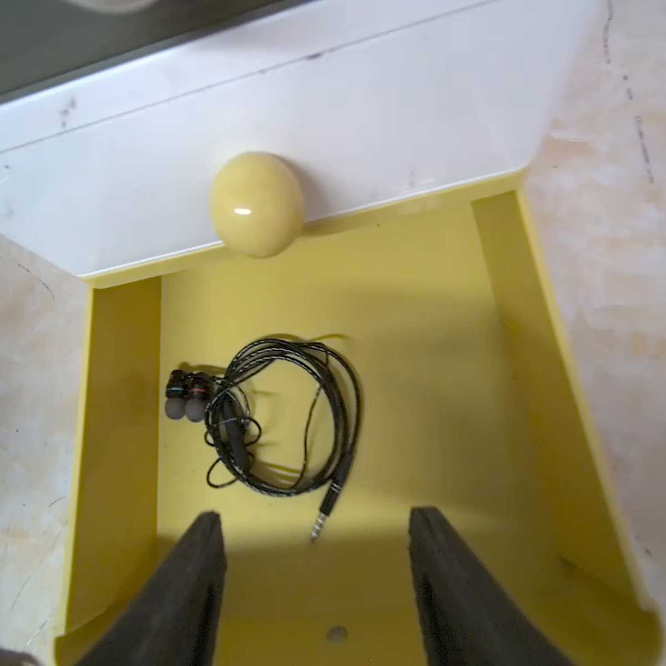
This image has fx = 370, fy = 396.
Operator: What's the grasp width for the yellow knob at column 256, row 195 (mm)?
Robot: around 27mm
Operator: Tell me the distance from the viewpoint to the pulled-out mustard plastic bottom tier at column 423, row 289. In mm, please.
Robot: around 201mm
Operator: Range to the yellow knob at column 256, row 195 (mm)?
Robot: around 106mm
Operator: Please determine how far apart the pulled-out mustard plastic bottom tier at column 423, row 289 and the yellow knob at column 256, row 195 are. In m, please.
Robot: around 0.122m
